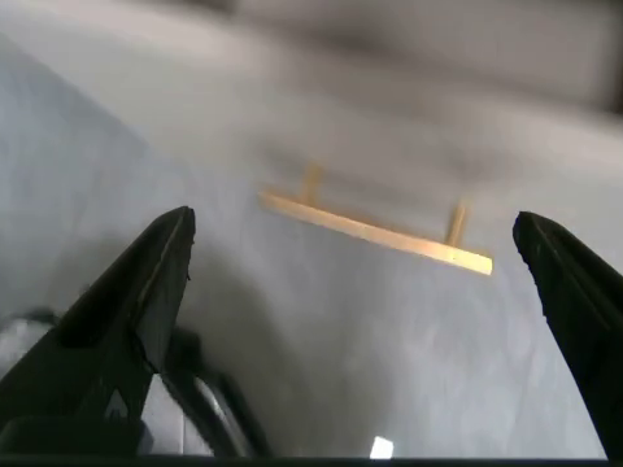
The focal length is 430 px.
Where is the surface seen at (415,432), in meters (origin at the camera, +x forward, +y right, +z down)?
(0.685, 0.171, 0.326)

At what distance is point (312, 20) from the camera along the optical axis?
0.362m

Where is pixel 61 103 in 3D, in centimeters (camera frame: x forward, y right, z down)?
(81.4, -47.2, -24.7)

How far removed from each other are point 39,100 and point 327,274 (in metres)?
0.642

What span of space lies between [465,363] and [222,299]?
0.418m

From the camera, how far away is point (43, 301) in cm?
78.7

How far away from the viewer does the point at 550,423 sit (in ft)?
2.139

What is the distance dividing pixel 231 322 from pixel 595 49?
0.622m

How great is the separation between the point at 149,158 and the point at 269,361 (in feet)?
1.383

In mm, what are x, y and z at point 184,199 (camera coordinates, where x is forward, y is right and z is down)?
(766, -225, -62)

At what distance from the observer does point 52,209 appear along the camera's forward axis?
79.7 centimetres

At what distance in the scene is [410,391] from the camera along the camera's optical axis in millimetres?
685

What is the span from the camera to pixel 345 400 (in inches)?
27.66

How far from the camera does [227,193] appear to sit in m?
0.754

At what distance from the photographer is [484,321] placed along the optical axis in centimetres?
66.9

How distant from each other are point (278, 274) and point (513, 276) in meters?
0.383

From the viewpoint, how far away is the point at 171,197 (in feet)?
2.529

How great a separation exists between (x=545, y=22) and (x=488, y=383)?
0.535m
